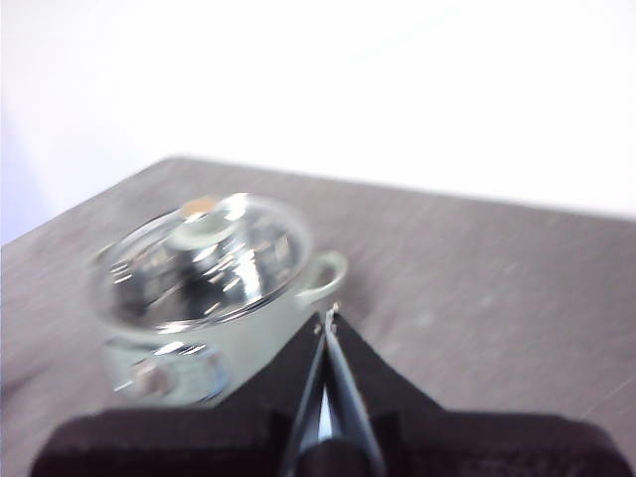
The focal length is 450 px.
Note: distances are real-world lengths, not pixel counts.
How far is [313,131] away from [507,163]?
37.7 cm

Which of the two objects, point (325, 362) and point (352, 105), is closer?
point (325, 362)

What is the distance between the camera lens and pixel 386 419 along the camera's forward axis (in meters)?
0.07

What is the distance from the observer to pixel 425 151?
821mm

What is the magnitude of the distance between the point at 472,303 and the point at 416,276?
0.286ft

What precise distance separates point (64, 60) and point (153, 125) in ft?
0.92

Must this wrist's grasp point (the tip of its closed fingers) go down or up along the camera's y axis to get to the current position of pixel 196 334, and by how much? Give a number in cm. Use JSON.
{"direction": "down", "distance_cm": 6.2}

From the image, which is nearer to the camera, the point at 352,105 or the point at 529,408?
the point at 529,408

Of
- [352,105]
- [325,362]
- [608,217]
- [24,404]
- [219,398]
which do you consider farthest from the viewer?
[352,105]

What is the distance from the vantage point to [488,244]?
68.2 centimetres

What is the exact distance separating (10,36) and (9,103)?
0.613ft

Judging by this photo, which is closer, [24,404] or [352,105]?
[24,404]

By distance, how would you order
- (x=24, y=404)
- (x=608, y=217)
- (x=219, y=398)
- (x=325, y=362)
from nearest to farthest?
(x=325, y=362) → (x=219, y=398) → (x=24, y=404) → (x=608, y=217)

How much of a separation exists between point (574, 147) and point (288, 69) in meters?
0.53

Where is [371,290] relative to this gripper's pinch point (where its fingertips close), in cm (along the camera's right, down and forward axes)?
(6.3, 4.9, 49.0)

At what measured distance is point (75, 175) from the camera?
1.21 meters

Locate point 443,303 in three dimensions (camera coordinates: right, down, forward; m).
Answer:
(0.154, 0.087, 0.588)

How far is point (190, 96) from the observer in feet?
3.34

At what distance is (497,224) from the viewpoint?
72.5cm

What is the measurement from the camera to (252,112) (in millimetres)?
962

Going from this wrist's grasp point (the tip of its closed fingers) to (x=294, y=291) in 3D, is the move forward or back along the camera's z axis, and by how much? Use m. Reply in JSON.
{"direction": "forward", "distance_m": 0.315}

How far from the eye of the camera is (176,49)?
0.97 meters

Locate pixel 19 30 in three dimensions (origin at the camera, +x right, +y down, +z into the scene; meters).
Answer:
(-0.775, -0.523, 1.127)

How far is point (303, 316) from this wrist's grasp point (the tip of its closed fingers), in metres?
0.34

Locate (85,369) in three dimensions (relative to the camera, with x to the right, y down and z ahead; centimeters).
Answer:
(-29.3, 16.2, 55.0)

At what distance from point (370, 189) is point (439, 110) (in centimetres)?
19.2

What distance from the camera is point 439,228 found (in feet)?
2.40
